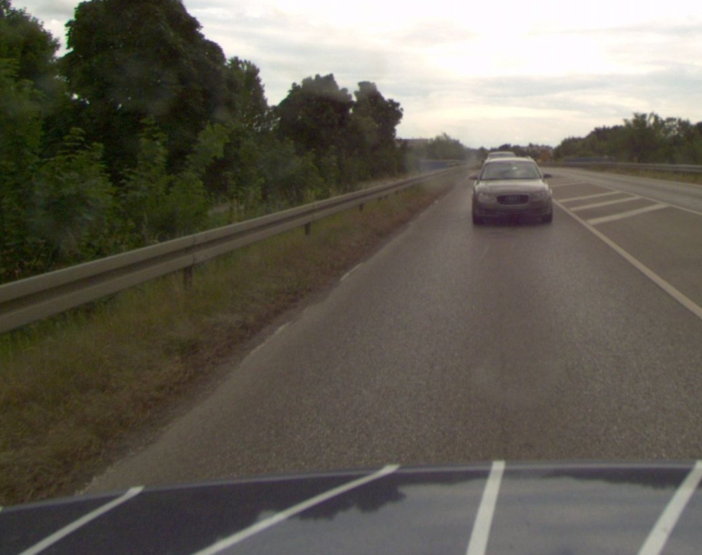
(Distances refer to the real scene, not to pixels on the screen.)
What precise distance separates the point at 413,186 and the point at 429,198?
1084mm

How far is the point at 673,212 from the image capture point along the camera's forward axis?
13.8 meters

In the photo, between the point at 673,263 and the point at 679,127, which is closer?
the point at 673,263

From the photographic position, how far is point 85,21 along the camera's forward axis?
56.0 ft

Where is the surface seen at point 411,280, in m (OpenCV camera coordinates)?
(0.87, 0.04, 8.24)

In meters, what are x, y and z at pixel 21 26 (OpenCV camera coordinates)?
(-11.29, -9.04, 23.62)

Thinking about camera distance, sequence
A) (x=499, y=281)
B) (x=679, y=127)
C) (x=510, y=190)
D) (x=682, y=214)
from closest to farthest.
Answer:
(x=499, y=281) < (x=510, y=190) < (x=682, y=214) < (x=679, y=127)

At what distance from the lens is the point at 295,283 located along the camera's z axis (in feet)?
25.4

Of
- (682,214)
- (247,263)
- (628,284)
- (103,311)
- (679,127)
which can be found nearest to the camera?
(103,311)

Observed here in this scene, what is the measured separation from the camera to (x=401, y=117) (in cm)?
4629

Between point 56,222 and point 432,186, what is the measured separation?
18489 mm

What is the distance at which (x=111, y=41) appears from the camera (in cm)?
1688

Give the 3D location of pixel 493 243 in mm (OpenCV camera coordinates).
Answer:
(2654, -579, 10857)

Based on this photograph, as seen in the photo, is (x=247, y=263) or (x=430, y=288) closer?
(x=430, y=288)

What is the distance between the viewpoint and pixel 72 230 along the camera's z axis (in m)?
8.59

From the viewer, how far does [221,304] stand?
678 cm

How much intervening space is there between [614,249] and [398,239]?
4.38 meters

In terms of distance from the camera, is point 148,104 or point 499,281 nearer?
point 499,281

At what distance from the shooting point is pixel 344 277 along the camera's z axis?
863cm

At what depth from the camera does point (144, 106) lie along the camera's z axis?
16825 mm

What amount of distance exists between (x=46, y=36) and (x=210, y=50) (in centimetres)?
941

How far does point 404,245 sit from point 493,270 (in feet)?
9.95

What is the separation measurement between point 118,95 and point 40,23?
34.6 ft
